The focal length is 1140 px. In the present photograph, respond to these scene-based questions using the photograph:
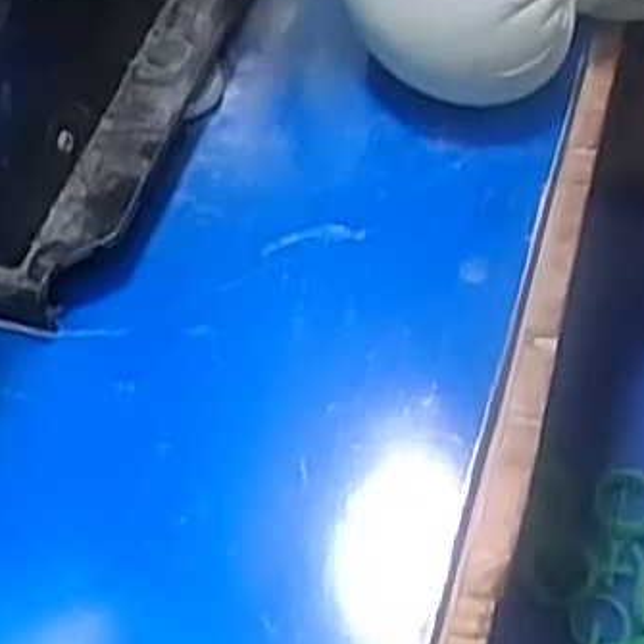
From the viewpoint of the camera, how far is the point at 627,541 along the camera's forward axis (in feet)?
1.226

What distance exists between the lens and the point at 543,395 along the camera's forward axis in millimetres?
262

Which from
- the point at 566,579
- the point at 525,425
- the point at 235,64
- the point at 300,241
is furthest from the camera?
the point at 566,579

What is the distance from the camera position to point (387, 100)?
0.304 meters

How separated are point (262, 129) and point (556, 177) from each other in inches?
3.13

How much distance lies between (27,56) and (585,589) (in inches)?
9.23

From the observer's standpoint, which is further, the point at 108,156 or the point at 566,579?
the point at 566,579

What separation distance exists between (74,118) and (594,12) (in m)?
0.139

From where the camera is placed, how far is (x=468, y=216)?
29.0 cm

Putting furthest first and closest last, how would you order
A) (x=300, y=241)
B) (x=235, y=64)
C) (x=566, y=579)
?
(x=566, y=579), (x=235, y=64), (x=300, y=241)

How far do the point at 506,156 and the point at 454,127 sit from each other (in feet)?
0.051

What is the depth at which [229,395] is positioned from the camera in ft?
0.876

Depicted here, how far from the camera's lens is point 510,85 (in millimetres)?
288

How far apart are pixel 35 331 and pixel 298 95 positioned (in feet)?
0.314

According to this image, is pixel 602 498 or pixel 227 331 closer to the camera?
pixel 227 331

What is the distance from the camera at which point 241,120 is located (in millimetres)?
313

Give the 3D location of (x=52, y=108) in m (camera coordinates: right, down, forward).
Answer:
(-0.062, -0.049, 0.272)

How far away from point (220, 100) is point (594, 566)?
192mm

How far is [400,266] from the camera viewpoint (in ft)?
0.924

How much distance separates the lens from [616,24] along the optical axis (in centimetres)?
31.2

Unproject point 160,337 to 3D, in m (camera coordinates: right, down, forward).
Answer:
(-0.038, 0.004, 0.276)

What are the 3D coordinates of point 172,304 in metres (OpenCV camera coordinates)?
(-0.036, -0.004, 0.280)

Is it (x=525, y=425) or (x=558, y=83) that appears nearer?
(x=525, y=425)
